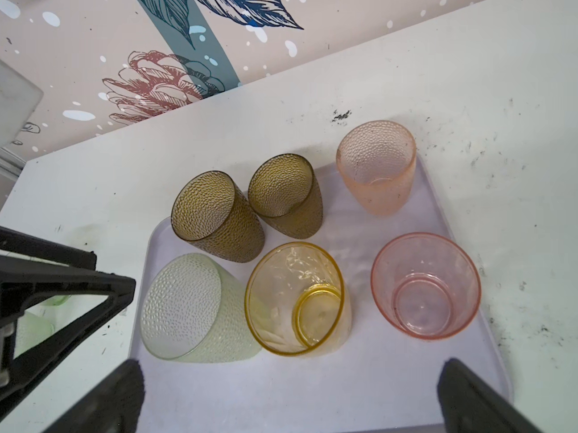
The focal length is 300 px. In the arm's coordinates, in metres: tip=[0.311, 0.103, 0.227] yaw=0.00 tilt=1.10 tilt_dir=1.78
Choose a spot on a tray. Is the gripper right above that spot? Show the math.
Tray: pixel (357, 397)
Going straight down, the gripper lands at: (381, 399)
Offset right in the picture ≈ -0.021 m
Offset up in the picture ≈ 0.002 m
Picture right, in the arm's axes = (cos(yaw), sin(yaw)) = (cos(0.00), sin(0.00)) = (1.000, 0.000)
Picture up, in the arm's axes = (-sin(yaw), cos(yaw)) = (0.000, 1.000)
Move = offset right × picture right + offset up × picture up = -0.021 × (1.000, 0.000) + 0.002 × (0.000, 1.000) = (-0.021, 0.002) m
New position = tip + move = (0.311, 0.103) + (-0.021, 0.002) = (0.290, 0.105) m
Length of the move = √((-0.021)² + 0.002²) = 0.021 m
Lined up (within 0.02 m)? 0.021 ≥ 0.02, so no
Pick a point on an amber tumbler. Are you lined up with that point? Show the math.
Amber tumbler: pixel (285, 198)
Going straight down, the gripper lands at: (381, 399)
Offset right in the picture ≈ -0.077 m
Offset up in the picture ≈ 0.197 m
Picture right, in the arm's axes = (cos(yaw), sin(yaw)) = (cos(0.00), sin(0.00)) = (1.000, 0.000)
Picture up, in the arm's axes = (-sin(yaw), cos(yaw)) = (0.000, 1.000)
Move = offset right × picture right + offset up × picture up = -0.077 × (1.000, 0.000) + 0.197 × (0.000, 1.000) = (-0.077, 0.197) m
New position = tip + move = (0.311, 0.103) + (-0.077, 0.197) = (0.234, 0.300) m
Length of the move = √((-0.077)² + 0.197²) = 0.212 m
Lined up (within 0.02 m)? 0.212 ≥ 0.02, so no
